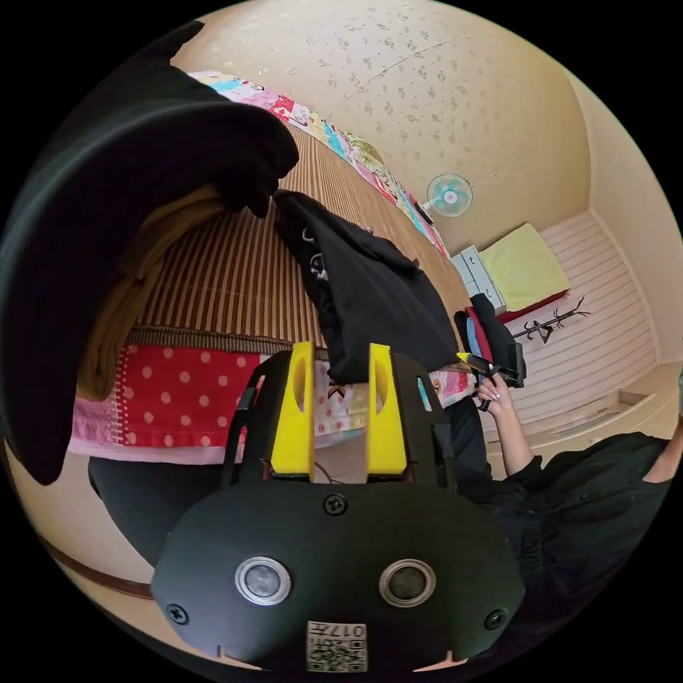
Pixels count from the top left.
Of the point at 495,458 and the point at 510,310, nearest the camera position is the point at 495,458.
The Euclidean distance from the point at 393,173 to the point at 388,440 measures 2.05 meters.
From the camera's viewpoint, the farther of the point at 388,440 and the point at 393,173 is the point at 393,173.
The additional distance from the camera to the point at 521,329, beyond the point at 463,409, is 1.36 meters.
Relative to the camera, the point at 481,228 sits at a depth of 1.90 meters.
